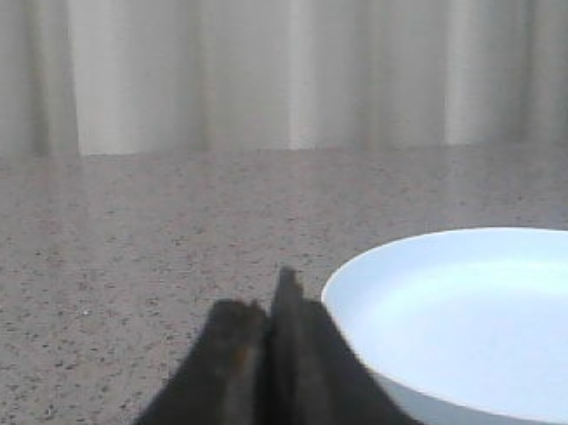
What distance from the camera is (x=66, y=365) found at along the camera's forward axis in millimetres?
370

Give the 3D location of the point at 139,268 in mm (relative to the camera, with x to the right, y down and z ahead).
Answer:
(-80, 31, 474)

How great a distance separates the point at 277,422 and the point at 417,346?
27.5cm

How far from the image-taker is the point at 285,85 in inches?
27.99

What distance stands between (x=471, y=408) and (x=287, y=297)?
0.630 ft

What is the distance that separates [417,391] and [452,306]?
0.353ft

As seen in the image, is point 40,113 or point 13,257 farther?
point 40,113

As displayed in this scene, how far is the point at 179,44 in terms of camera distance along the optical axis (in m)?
0.707

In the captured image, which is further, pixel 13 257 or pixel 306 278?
pixel 13 257

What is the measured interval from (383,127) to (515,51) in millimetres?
125

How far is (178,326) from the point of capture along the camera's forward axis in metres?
0.401

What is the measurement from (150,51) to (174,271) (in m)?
0.292

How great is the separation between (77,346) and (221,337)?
294 mm

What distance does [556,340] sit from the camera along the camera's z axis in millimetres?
375

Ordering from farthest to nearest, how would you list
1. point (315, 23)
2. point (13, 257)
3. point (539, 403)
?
point (315, 23)
point (13, 257)
point (539, 403)

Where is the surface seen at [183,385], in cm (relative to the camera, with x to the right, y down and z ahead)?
(-1.1, 1.9, 9.5)

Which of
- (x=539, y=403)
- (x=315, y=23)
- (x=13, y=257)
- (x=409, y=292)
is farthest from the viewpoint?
(x=315, y=23)

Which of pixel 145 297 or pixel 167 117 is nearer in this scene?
pixel 145 297

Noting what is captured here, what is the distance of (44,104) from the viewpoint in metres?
0.734

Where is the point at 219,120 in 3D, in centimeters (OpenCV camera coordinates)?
(-5.6, -8.0, 73.4)

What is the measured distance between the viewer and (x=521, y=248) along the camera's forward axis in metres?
0.453

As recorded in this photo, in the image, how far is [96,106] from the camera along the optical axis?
0.715m

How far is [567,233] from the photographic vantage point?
44.3cm
